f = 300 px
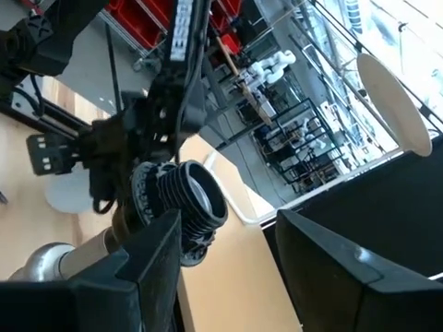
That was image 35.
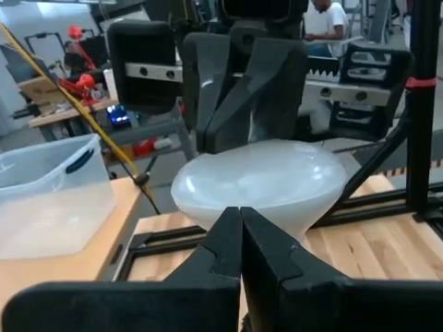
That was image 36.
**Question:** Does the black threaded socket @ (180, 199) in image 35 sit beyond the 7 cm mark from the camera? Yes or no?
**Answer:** yes

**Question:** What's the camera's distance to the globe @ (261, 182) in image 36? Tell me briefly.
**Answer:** Approximately 13.5 cm.

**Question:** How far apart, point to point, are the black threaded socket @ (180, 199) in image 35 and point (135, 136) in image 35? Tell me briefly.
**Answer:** Around 23.7 cm, point to point.

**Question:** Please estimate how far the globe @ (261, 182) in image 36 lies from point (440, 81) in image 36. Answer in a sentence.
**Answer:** It comes to 450.6 cm.

